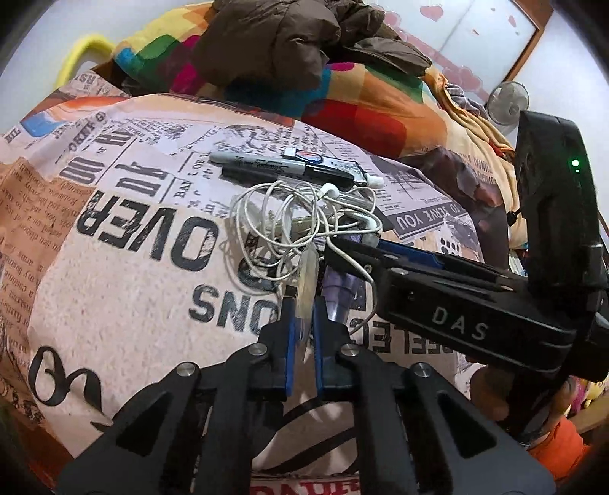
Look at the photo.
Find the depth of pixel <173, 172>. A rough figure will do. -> 17 cm
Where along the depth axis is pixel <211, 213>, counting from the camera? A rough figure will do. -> 16 cm
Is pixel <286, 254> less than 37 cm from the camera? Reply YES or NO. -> YES
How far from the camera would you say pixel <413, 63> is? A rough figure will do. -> 31 cm
